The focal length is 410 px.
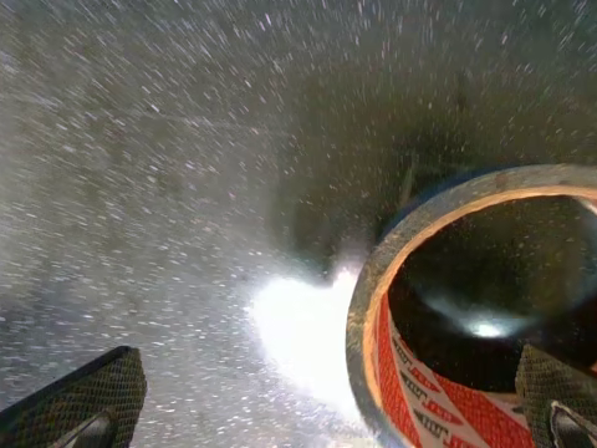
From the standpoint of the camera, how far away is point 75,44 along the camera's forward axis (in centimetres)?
17.3

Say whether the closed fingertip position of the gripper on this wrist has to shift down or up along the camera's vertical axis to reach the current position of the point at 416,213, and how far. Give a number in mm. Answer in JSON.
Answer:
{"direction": "up", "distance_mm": 34}

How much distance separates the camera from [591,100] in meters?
0.119

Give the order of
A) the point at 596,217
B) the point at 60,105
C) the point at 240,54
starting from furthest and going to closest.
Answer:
the point at 60,105 → the point at 240,54 → the point at 596,217

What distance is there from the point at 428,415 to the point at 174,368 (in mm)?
114

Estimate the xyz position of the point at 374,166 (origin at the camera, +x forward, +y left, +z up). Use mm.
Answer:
(143, -27, 20)

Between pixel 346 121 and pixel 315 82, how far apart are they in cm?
1.8

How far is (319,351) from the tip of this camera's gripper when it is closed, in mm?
63

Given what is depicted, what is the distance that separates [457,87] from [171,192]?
11.5 cm

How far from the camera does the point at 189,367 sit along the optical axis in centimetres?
17.9

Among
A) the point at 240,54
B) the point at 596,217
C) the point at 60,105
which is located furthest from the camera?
the point at 60,105

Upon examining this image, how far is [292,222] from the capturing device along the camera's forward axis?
15.5 cm

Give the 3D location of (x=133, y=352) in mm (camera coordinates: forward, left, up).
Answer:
(95, 37, -29)

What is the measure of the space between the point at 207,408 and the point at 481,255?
0.132 metres

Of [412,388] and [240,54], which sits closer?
[412,388]

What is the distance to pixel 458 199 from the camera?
0.280 feet

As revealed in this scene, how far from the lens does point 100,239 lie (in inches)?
7.24

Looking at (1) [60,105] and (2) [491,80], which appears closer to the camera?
(2) [491,80]

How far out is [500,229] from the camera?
13.1 centimetres

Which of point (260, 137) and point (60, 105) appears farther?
point (60, 105)

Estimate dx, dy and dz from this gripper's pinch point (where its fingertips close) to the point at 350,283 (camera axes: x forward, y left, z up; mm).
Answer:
(53, -11, 9)

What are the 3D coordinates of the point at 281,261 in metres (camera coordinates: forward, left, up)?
(0.159, 0.006, -0.015)

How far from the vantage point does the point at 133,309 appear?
0.184 m

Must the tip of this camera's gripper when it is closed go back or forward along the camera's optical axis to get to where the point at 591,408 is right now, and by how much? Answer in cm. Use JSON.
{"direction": "back", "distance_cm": 3.1}

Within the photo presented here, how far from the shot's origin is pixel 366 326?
96mm

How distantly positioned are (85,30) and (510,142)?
0.554 feet
